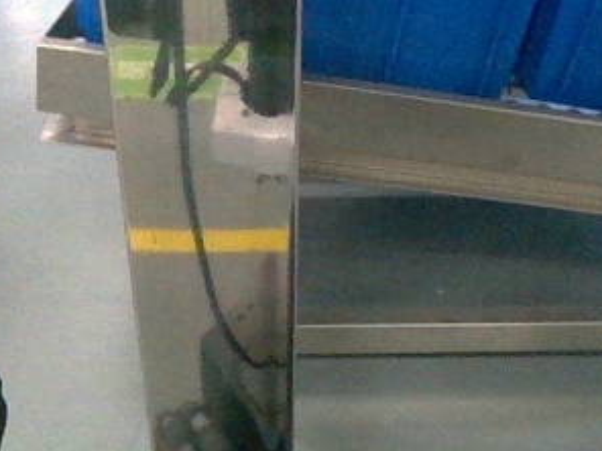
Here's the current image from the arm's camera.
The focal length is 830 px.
the surface at [598, 147] distance from lens = 87.2 cm
the surface at [491, 92] distance from lens = 87.6 cm
the surface at [430, 37] distance from lens = 83.7 cm
the surface at [430, 72] distance from lens = 86.0 cm
the surface at [76, 80] distance from lens = 79.7 cm
